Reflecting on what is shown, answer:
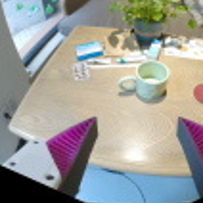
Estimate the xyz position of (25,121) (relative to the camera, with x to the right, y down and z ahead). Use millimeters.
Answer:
(-254, 81, 515)

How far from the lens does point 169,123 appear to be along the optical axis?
457 millimetres

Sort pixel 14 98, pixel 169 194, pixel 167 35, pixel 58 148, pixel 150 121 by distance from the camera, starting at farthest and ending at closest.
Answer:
pixel 14 98
pixel 169 194
pixel 167 35
pixel 150 121
pixel 58 148

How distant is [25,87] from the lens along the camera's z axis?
1.181 m

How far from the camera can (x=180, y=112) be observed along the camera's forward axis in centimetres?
47.1

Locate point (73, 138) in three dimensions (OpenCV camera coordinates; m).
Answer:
(-0.022, 0.029, 0.124)

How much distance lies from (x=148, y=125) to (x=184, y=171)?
0.559 feet

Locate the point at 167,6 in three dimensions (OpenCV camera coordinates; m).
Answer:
(0.250, -0.363, 0.536)

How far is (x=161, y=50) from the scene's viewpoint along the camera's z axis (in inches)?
25.53

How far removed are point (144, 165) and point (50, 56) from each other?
1260 millimetres

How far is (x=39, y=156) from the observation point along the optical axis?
0.322 ft

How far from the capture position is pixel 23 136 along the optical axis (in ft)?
1.615

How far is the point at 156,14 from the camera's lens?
1.740 ft

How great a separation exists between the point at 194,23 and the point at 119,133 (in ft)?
1.865

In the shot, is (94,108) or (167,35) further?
(167,35)

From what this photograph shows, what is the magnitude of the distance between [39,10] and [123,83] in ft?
4.003

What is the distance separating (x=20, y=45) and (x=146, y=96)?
119.5cm

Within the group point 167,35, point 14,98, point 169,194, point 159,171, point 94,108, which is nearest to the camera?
point 159,171

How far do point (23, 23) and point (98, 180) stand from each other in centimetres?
131.2

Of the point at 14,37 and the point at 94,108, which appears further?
the point at 14,37

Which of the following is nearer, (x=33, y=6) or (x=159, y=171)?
(x=159, y=171)

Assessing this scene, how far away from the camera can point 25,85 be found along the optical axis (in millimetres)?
1175

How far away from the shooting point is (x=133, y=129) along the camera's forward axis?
0.465 m
